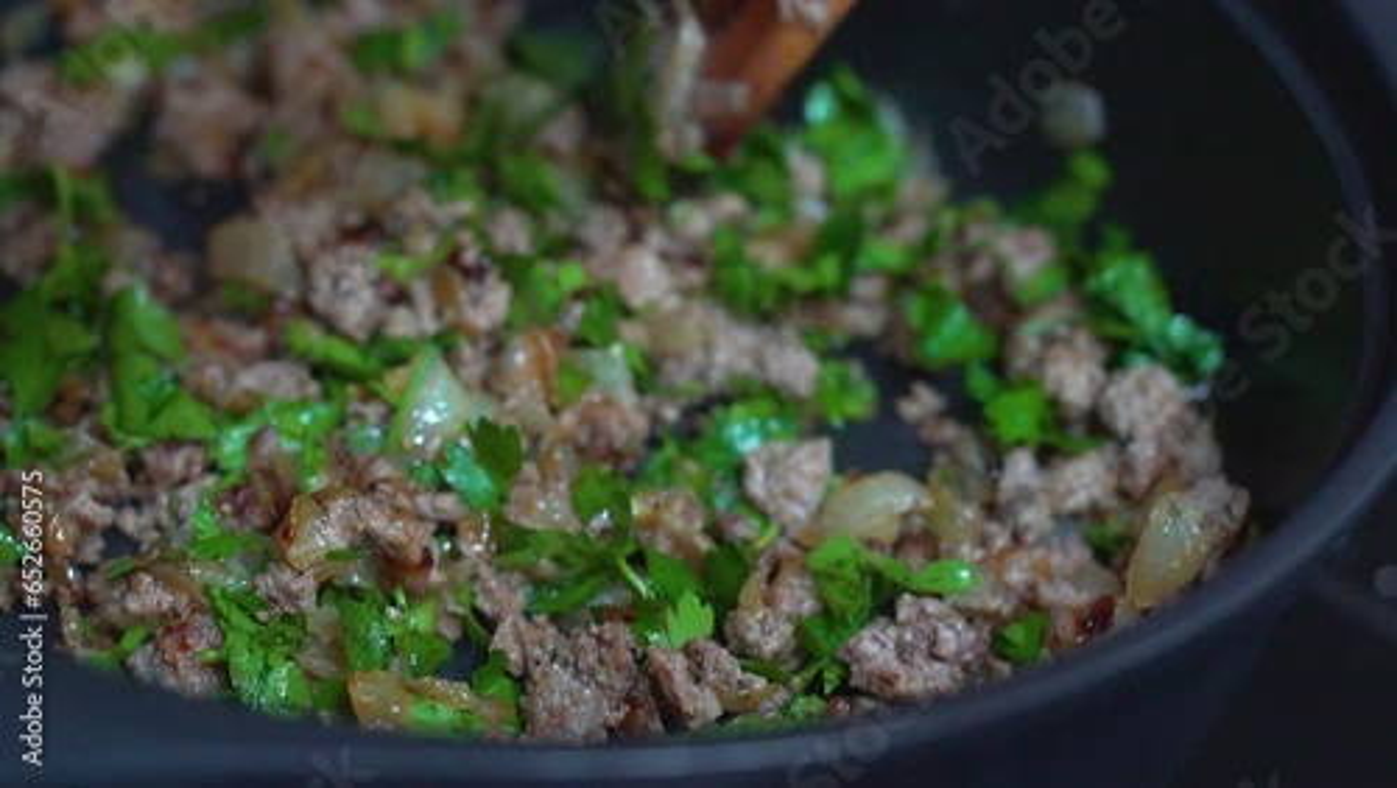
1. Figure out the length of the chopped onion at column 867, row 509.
Tip to tip, the chopped onion at column 867, row 509 measures about 2.0 centimetres.
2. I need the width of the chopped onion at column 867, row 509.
To fit around the chopped onion at column 867, row 509, the fingers should spread 1.0 centimetres.
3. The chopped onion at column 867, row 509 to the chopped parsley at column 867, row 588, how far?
A string stretched from the chopped onion at column 867, row 509 to the chopped parsley at column 867, row 588 would measure 1.9 centimetres.
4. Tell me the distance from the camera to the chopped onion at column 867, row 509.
Looking through the camera, the chopped onion at column 867, row 509 is about 46.3 centimetres away.
